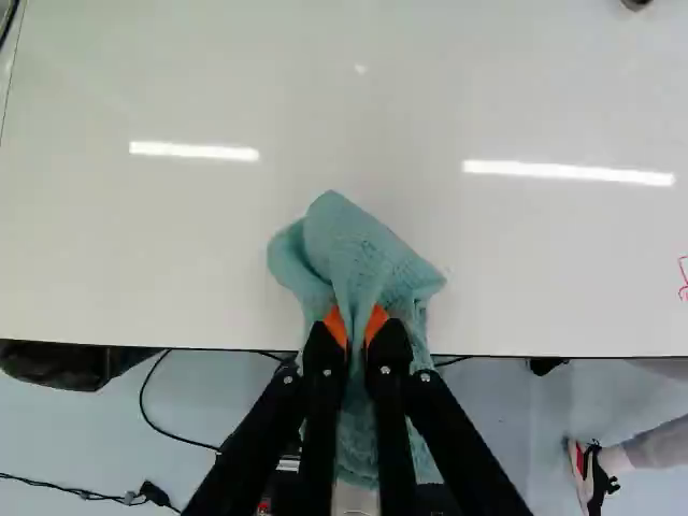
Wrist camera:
Is the spot at column 327, row 176 nearer than 50 cm to the camera or not? True or false? -> true
The spot at column 459, row 198 or the green towel seen at column 360, row 253: which one is nearer the camera? -> the green towel seen at column 360, row 253
Given 57 cm, is the spot at column 200, row 357 nearer the camera than that? True or false? -> false
Camera distance of the spot at column 553, row 227? -> 27.6 cm
how far away is the spot at column 642, row 132 from the camera in this shot -> 27.9 cm
